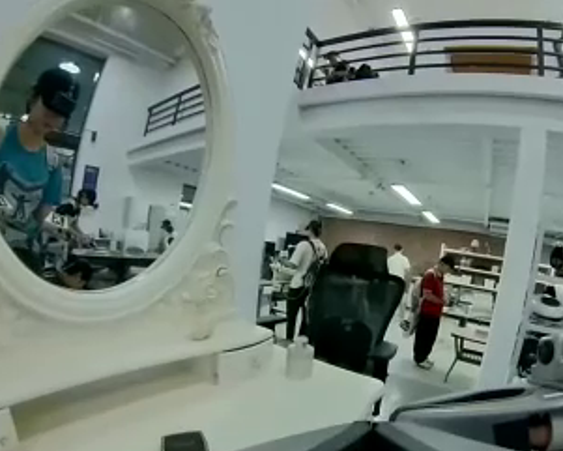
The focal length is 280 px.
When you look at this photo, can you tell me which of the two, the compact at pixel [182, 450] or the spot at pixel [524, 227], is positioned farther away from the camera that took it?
the spot at pixel [524, 227]
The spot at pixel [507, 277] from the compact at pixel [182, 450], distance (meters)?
approximately 2.38 m
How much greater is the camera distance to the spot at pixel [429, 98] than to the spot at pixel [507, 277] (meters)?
approximately 0.59 m
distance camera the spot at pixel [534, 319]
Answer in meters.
approximately 1.63 m
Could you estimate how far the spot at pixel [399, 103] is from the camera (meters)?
approximately 2.52 m
